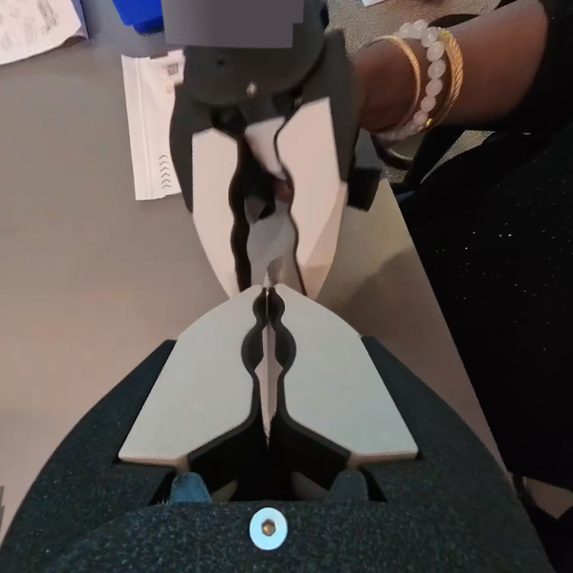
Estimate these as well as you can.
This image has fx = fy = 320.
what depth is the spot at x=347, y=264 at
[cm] 29.6 cm.
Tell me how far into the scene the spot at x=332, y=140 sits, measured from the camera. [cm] 14.7 cm.
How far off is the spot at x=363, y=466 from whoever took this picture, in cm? 6.1 cm.
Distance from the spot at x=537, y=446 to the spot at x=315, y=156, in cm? 29.7 cm.
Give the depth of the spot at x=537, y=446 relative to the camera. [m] 0.265 m.
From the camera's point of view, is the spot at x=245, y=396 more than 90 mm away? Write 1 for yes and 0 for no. 0
